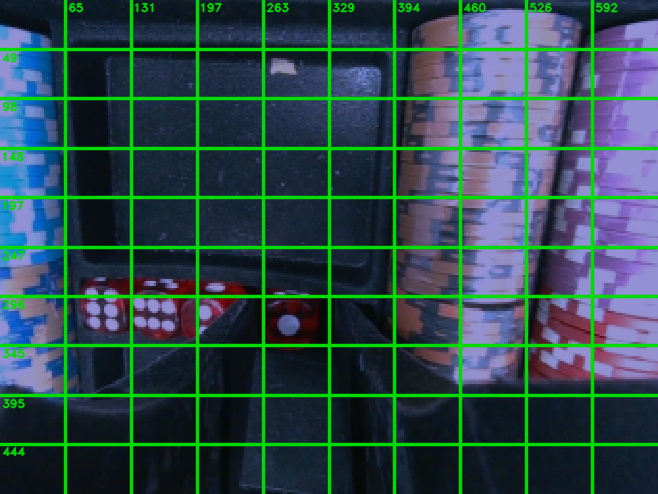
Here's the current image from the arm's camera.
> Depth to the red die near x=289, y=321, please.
~14.4 cm
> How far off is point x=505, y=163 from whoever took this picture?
~10.5 cm
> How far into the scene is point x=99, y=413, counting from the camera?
~4.4 cm
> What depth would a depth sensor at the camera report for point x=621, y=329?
~11.2 cm
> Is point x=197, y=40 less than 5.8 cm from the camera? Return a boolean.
false
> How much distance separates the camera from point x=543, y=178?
~11.0 cm
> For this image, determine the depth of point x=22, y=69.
~12.1 cm
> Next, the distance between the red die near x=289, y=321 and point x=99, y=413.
~10.1 cm
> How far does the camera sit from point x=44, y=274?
~13.6 cm
